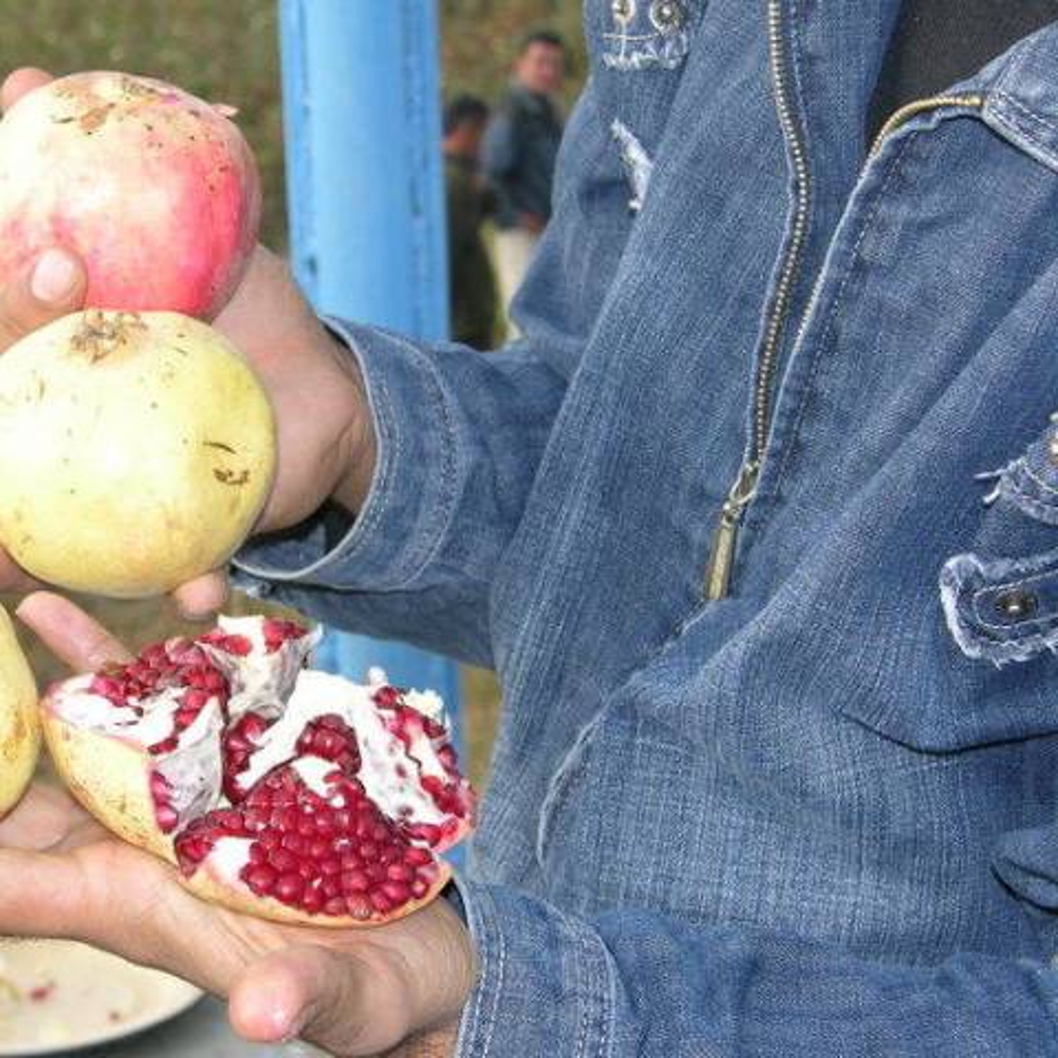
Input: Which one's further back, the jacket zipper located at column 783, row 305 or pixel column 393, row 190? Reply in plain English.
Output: Pixel column 393, row 190 is the more distant one.
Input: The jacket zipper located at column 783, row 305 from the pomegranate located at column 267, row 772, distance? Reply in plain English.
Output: Best guess: 20.8 cm.
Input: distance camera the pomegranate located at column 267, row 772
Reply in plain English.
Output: Its depth is about 92.6 cm.
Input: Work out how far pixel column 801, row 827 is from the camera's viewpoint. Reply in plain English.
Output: Approximately 86.2 cm.
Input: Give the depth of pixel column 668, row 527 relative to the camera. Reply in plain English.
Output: Looks like 93.4 cm.
